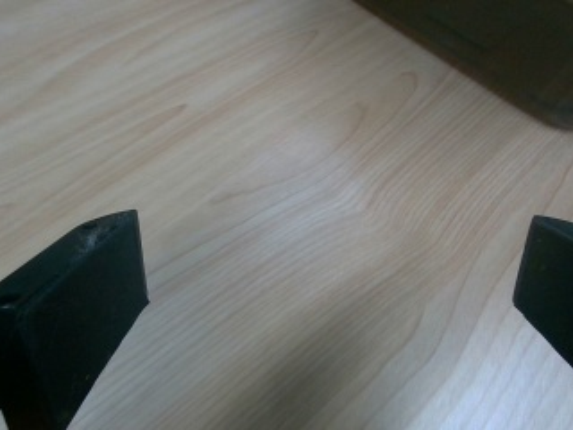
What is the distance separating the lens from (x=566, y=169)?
195 millimetres

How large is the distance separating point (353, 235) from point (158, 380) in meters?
0.096

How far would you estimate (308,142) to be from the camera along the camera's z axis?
0.643 feet

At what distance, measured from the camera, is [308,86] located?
21.6 cm

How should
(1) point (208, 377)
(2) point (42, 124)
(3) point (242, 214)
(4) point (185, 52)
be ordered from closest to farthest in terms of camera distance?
(1) point (208, 377)
(3) point (242, 214)
(2) point (42, 124)
(4) point (185, 52)

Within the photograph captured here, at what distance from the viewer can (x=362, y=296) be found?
0.157 m

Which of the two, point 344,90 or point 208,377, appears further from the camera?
point 344,90

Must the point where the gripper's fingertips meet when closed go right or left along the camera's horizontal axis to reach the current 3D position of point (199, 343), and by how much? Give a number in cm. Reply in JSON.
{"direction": "left", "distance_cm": 4.4}

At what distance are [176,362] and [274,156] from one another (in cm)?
10.1

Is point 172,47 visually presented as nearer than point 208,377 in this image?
No

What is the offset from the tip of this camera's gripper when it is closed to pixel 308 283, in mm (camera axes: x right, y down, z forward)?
(-3, 21, 45)

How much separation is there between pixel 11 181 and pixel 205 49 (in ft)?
0.405

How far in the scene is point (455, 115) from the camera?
0.210 m

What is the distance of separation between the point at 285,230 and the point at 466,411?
0.318ft

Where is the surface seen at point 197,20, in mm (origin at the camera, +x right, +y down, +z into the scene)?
(-55, -121, 241)

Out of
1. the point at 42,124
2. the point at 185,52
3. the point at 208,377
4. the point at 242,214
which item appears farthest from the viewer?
the point at 185,52

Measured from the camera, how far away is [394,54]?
9.19 inches

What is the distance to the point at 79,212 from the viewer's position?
0.172 metres

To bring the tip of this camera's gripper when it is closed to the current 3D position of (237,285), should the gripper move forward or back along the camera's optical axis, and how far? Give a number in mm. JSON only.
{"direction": "forward", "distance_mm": 44}

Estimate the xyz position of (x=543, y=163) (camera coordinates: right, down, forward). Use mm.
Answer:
(132, -26, 196)

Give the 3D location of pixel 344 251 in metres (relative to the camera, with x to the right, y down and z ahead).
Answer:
(0.025, 0.016, 0.167)

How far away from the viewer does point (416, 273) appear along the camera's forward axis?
163mm

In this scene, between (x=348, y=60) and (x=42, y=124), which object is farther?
(x=348, y=60)

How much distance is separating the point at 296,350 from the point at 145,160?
11.2cm

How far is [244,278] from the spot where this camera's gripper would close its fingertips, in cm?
5.7

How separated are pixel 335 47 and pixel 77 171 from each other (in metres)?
0.159

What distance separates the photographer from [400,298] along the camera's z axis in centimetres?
15.7
